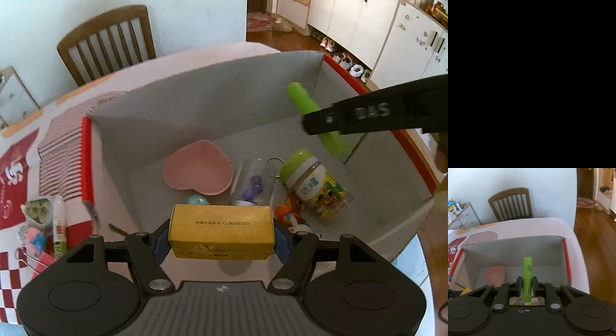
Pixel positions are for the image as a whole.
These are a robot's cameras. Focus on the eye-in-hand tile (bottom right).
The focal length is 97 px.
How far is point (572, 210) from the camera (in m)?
0.962
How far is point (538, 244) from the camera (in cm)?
20.8
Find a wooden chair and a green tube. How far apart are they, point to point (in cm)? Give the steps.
Wooden chair: pixel (511, 204), depth ≈ 97.5 cm
Green tube: pixel (527, 278), depth ≈ 12.8 cm
Gap across the image ≈ 64.7 cm
Depth gap = 97.5 - 12.8 = 84.7 cm
Total distance = √(gap across the image² + depth gap²) = √(64.7² + 84.7²) = 106.6 cm
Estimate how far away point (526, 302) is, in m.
0.118
